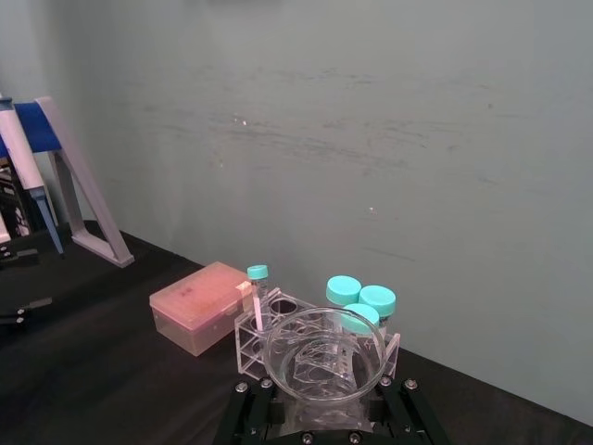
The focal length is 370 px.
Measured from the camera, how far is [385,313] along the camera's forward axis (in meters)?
0.333

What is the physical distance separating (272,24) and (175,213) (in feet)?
2.057

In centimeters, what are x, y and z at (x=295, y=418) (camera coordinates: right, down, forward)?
(0.0, 6.9, 12.9)

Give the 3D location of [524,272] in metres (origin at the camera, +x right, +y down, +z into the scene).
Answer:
(0.383, 0.082, 0.606)

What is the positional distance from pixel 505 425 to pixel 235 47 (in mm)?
786

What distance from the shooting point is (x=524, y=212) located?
57.7 centimetres

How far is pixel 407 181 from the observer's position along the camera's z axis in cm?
66.6

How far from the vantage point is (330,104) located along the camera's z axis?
70.0cm

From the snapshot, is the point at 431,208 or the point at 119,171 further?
the point at 119,171

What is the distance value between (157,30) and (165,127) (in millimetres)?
238

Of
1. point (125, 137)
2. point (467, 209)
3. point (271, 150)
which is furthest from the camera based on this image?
point (125, 137)

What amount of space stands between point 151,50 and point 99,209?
0.536 m

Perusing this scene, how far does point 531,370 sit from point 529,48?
1.778 ft

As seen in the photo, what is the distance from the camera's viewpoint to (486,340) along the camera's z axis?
0.684 m

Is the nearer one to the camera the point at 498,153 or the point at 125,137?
the point at 498,153

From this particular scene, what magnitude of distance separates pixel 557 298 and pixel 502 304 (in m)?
0.083

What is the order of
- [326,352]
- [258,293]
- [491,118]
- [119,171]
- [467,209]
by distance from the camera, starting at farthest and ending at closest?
[119,171]
[467,209]
[491,118]
[258,293]
[326,352]

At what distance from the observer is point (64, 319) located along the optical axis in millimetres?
496

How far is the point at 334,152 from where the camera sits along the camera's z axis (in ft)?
2.391

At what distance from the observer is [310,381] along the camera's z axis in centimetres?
14.8

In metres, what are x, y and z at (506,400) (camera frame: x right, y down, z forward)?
(0.221, 0.187, 0.379)

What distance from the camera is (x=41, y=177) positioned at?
1.662 feet
